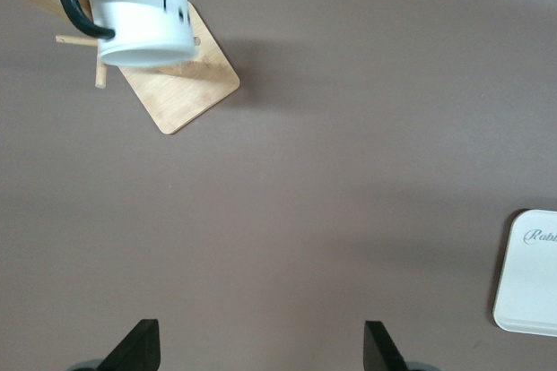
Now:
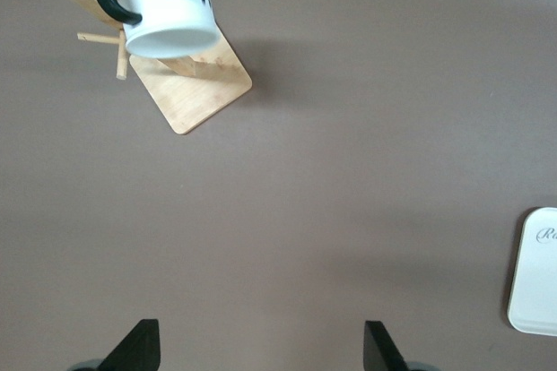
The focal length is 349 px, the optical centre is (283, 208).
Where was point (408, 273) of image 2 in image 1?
[396, 274]
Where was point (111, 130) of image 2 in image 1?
[97, 129]
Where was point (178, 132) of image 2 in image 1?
[164, 132]
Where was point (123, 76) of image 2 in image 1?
[102, 85]
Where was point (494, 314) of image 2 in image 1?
[480, 313]
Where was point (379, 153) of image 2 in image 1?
[369, 154]
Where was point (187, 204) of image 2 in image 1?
[176, 205]
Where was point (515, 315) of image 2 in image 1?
[500, 315]
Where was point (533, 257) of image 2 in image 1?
[520, 258]
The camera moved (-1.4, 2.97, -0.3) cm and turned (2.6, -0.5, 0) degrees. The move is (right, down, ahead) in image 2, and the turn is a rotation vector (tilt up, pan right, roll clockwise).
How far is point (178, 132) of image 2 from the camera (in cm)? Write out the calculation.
Same point in image 1: (164, 132)
Lens distortion: small
Corrected for the turn = (164, 132) rotated by (-2.6, 0.5, 0) degrees = (168, 149)
Disparity in y = 149 - 132 = 17 px
Pixels from centre = 149 - 208 = -59 px
Depth = (focal length · move down - pixels from centre · move ahead) / disparity = (349 · 2.97 - (-59) · (-0.3)) / 17 = (1036.53 - 17.7) / 17 = 1018.83 / 17 = 59.9 cm
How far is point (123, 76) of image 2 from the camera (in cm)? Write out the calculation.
Same point in image 1: (102, 85)
Lens distortion: small
Corrected for the turn = (102, 85) rotated by (-2.6, 0.5, 0) degrees = (108, 103)
Disparity in y = 103 - 76 = 27 px
Pixels from centre = 103 - 208 = -105 px
Depth = (focal length · move down - pixels from centre · move ahead) / disparity = (349 · 2.97 - (-105) · (-0.3)) / 27 = (1036.53 - 31.5) / 27 = 1005.03 / 27 = 37.2 cm
